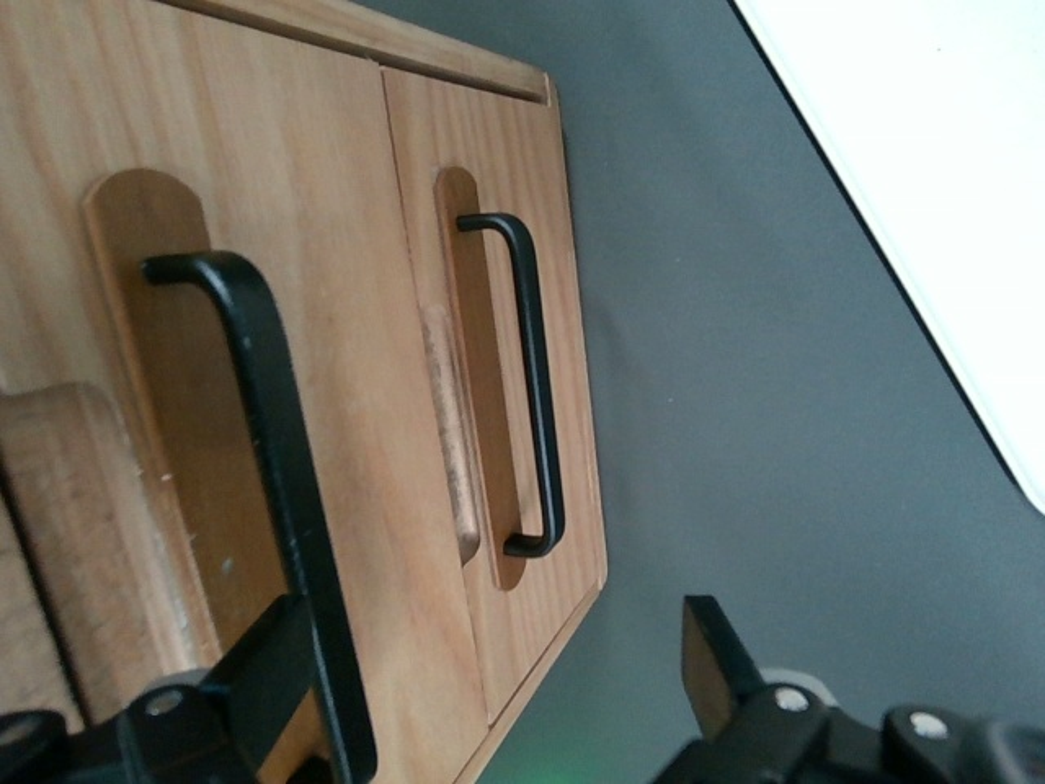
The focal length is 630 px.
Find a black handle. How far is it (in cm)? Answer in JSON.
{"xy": [237, 289], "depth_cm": 14.8}
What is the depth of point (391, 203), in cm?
24.4
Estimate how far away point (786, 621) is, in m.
0.410
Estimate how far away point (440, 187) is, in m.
0.270
